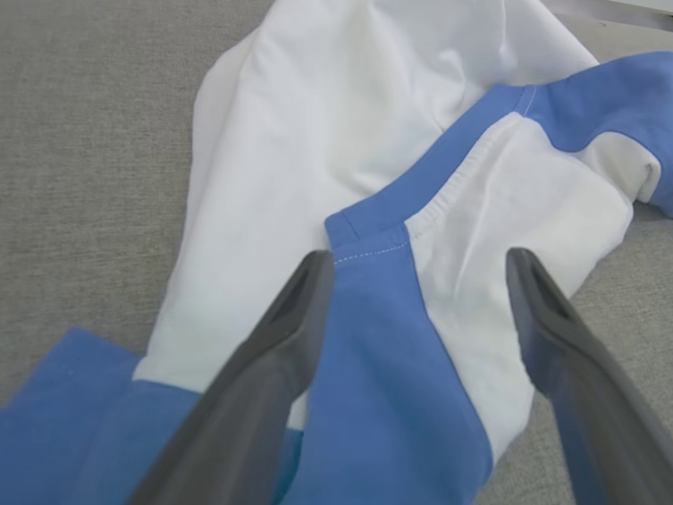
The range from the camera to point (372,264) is 16 centimetres.
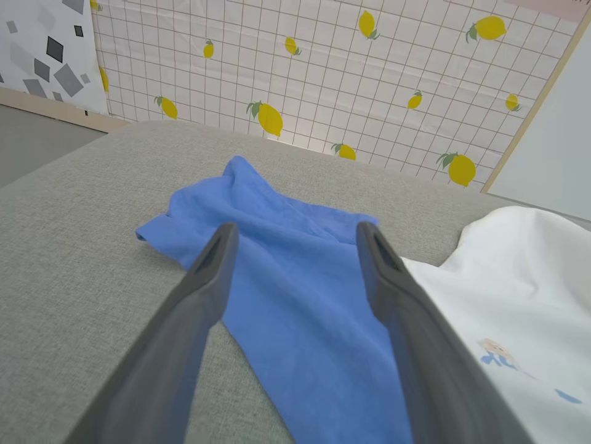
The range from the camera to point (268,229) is 21 centimetres.
